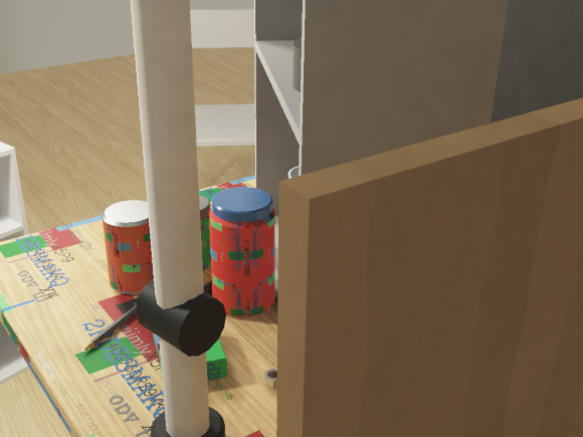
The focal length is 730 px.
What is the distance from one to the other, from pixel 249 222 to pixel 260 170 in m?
0.268

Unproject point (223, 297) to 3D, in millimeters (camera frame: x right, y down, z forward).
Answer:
(-86, 101, 933)

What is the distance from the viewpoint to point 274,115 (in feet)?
3.617

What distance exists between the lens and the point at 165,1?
514 millimetres

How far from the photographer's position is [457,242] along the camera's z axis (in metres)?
0.342

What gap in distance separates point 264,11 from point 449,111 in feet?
1.367

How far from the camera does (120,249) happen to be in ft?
3.124

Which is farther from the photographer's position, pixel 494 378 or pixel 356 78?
pixel 356 78

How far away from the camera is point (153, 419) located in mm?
773

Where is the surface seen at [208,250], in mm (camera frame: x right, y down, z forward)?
(-117, 45, 1033)

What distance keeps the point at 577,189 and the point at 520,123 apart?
0.059m

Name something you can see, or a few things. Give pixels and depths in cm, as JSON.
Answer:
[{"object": "jar", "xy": [242, 250], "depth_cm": 89.3}, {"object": "can", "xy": [128, 246], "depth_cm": 94.9}, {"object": "pencil", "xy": [111, 329], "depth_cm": 90.4}]

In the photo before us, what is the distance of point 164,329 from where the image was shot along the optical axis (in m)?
0.632

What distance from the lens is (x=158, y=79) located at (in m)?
0.538

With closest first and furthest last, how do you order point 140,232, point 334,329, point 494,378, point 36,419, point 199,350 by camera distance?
point 334,329
point 494,378
point 199,350
point 140,232
point 36,419

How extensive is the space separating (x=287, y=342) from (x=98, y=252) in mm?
822

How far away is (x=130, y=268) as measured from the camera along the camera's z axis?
964mm

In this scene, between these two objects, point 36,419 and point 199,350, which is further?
point 36,419
